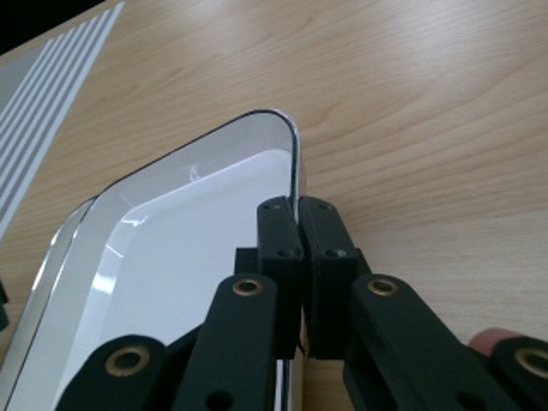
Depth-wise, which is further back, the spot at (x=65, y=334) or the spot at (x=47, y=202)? the spot at (x=47, y=202)
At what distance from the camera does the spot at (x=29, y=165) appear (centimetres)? 34.3 centimeters
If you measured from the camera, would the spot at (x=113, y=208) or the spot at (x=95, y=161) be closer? the spot at (x=113, y=208)
